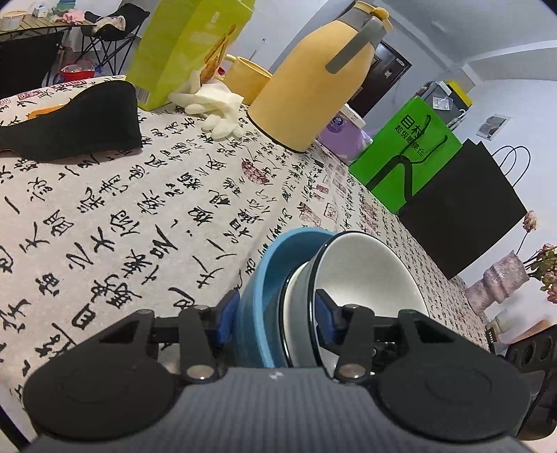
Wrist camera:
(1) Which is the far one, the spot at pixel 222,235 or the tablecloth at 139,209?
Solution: spot at pixel 222,235
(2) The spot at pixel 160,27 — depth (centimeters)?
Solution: 20
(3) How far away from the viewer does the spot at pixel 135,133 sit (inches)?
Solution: 8
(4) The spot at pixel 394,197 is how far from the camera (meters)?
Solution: 0.63
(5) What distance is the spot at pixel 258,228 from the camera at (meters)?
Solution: 0.25
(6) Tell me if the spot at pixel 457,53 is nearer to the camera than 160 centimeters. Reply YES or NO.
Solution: NO
